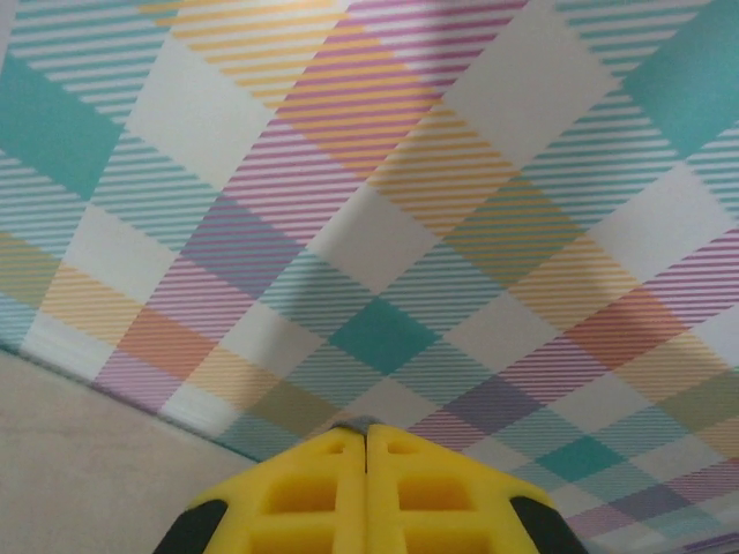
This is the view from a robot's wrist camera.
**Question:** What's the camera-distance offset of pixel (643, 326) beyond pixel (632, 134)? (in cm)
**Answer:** Around 11.7 centimeters, I think.

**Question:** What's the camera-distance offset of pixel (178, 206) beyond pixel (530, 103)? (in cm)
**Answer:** Around 7.3 centimeters, I think.

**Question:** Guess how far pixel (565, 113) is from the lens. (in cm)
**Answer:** I'd say 32.7 centimeters.

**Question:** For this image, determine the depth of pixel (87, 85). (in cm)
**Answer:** 33.6 centimeters or so.

